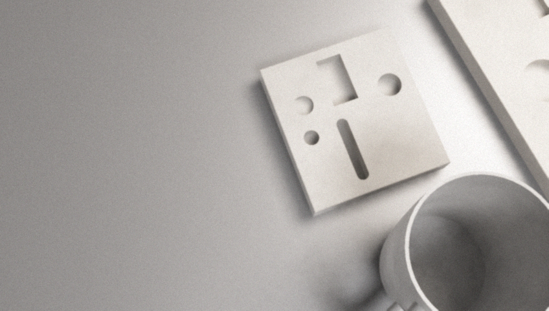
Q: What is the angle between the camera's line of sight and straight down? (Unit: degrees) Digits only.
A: 14
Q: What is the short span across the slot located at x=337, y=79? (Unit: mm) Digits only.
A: 19
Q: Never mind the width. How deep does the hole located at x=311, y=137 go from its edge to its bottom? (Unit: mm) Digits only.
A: 10
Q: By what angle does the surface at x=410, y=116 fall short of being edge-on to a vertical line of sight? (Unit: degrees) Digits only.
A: 90
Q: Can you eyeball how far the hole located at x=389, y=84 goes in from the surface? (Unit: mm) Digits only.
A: 10
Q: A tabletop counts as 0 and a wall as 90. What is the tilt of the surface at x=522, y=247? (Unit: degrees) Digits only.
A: 87
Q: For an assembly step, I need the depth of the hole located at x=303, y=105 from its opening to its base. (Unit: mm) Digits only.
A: 5
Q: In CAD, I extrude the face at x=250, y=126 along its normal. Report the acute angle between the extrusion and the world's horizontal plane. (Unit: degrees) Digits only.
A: 90
